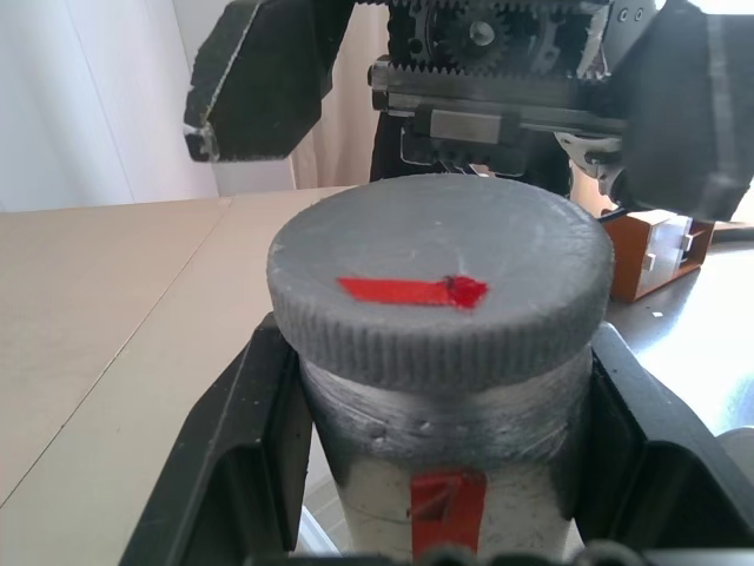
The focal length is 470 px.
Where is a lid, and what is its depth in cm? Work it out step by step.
Pixel: (440, 290)
Endpoints: (269, 283), (609, 283)
Size in the image = 609 - 269 = 340 px
Actual size ~ 4.4 cm
Depth = focal length * actual size / size in the image = 470 * 4.4 / 340 = 6.1 cm
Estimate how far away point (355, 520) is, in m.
0.080
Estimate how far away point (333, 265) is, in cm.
6.3
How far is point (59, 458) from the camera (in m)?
0.290
